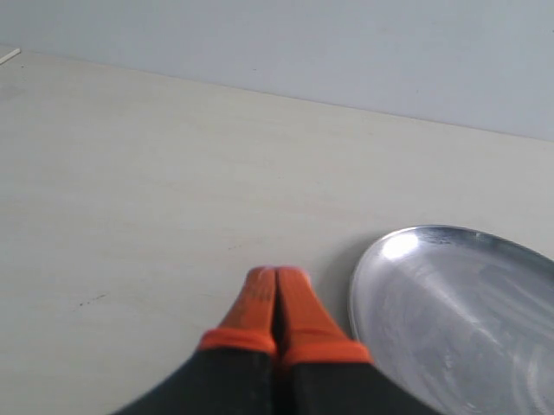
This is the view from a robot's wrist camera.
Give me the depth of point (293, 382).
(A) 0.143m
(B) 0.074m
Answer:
(B) 0.074m
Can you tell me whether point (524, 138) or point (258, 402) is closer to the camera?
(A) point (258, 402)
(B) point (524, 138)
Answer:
(A) point (258, 402)
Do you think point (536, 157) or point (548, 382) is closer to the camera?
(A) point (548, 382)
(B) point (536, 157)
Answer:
(A) point (548, 382)
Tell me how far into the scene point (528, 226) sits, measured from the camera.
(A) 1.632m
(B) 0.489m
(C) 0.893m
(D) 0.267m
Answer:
(B) 0.489m
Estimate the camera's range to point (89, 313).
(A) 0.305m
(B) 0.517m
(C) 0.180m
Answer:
(A) 0.305m
